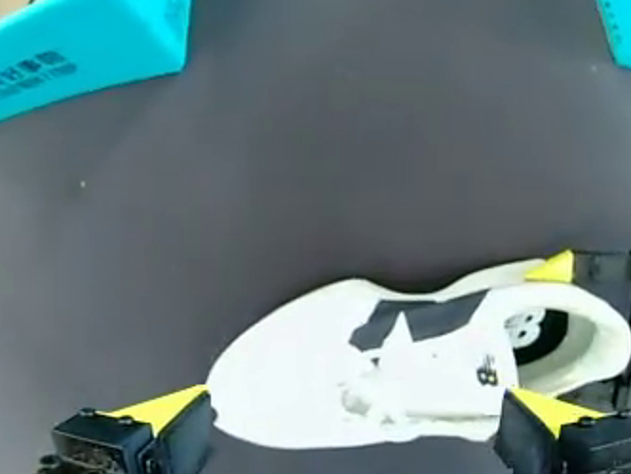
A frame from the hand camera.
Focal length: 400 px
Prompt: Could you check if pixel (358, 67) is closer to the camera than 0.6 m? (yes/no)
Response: yes

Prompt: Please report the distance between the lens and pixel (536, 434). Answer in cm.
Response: roughly 8.0 cm

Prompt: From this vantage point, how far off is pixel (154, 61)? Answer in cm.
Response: roughly 28.8 cm

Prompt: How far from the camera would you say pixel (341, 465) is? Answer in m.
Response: roughly 0.306 m

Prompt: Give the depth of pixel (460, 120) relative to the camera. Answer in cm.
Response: roughly 30.1 cm

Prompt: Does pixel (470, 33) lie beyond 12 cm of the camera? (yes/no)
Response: yes

